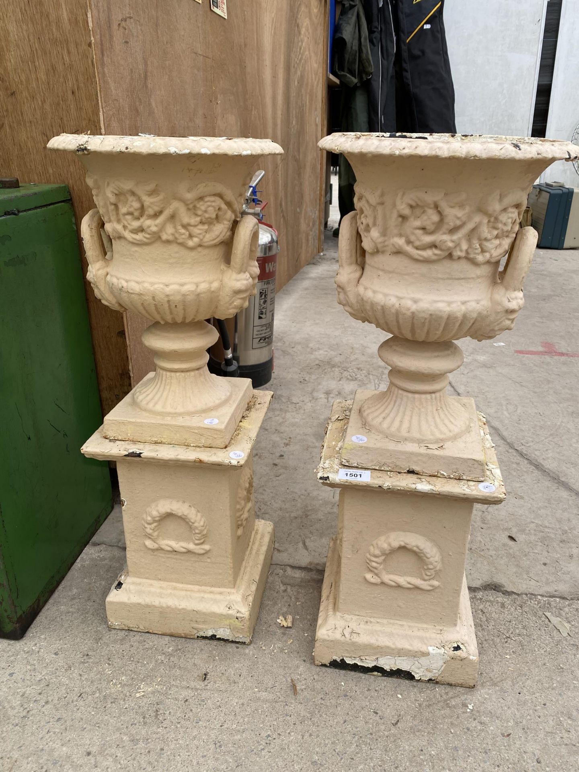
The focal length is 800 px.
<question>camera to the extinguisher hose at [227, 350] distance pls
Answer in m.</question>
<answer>~2.35 meters</answer>
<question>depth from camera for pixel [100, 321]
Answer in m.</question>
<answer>~1.77 meters</answer>
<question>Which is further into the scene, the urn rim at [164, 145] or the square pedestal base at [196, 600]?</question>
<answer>the square pedestal base</answer>
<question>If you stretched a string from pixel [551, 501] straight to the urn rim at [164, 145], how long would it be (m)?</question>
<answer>~1.34 meters</answer>
